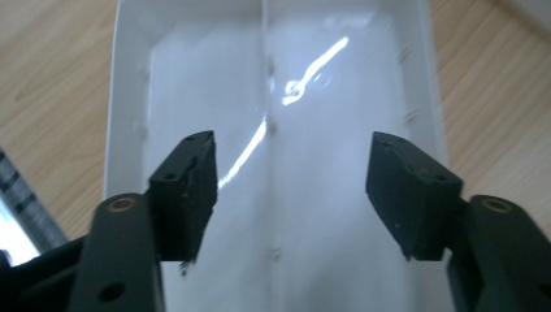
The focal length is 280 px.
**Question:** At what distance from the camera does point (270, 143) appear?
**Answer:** 172 millimeters

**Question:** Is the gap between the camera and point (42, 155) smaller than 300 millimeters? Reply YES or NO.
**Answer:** YES

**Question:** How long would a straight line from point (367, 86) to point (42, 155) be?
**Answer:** 213 millimeters

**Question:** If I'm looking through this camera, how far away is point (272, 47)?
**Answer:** 181 millimeters

